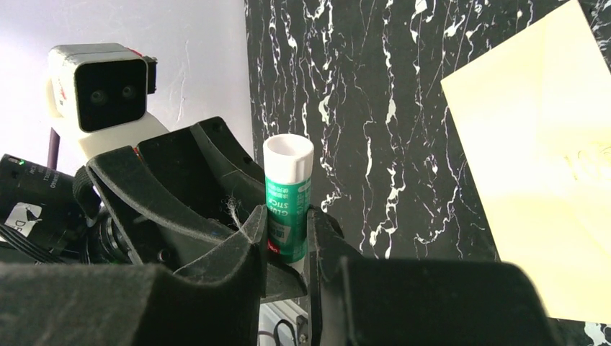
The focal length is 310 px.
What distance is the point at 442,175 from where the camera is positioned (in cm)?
31.2

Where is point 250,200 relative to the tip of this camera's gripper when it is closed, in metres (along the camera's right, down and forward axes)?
(-0.026, -0.003, 0.043)

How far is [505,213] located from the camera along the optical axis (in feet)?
0.867

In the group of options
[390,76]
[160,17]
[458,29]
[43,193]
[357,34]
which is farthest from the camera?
[160,17]

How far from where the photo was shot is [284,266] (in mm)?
139

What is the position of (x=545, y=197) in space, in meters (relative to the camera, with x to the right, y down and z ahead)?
(0.185, 0.016, 0.238)

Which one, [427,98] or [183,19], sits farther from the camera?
[183,19]

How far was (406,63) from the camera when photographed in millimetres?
331

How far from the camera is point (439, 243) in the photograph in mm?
323

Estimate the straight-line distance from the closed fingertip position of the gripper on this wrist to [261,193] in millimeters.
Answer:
42

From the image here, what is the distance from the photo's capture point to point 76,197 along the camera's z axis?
8.27 inches

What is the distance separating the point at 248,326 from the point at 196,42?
678 millimetres

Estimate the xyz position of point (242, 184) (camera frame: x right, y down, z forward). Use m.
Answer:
(-0.039, 0.005, 0.193)

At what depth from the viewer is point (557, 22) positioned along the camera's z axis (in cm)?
22.1

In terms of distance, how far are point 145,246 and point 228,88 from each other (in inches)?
22.70

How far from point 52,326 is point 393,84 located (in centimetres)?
36.1

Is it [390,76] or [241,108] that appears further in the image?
[241,108]

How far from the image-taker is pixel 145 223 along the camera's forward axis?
0.164m

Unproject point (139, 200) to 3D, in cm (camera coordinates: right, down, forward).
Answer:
(-8.1, 1.2, 15.1)

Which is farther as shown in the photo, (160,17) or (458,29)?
(160,17)

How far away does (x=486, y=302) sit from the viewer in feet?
0.102

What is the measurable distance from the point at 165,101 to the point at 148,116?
18.10 inches

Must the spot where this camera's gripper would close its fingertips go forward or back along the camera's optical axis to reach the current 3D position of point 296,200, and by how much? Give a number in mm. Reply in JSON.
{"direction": "back", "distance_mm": 22}

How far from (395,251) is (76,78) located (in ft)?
1.126

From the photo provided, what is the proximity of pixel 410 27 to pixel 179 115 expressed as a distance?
0.481 metres

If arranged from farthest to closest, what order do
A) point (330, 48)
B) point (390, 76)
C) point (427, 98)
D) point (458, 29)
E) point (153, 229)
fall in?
point (330, 48), point (390, 76), point (427, 98), point (458, 29), point (153, 229)

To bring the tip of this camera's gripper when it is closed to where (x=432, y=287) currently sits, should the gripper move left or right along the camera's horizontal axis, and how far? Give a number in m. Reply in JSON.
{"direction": "right", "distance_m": 0.021}
